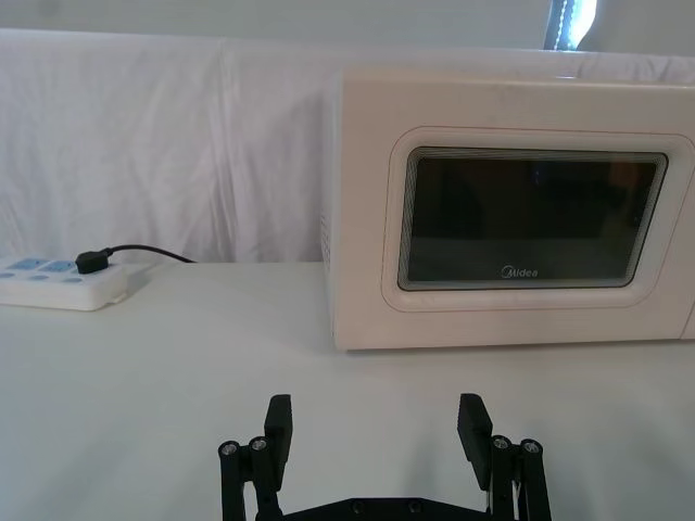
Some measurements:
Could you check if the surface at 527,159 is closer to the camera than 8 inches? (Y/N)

N

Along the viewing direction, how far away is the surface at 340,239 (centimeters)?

35 centimeters

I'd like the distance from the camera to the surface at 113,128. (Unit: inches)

24 inches

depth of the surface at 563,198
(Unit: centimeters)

37 centimeters

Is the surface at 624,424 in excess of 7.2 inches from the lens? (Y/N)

Y

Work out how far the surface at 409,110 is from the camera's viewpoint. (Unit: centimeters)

32 centimeters

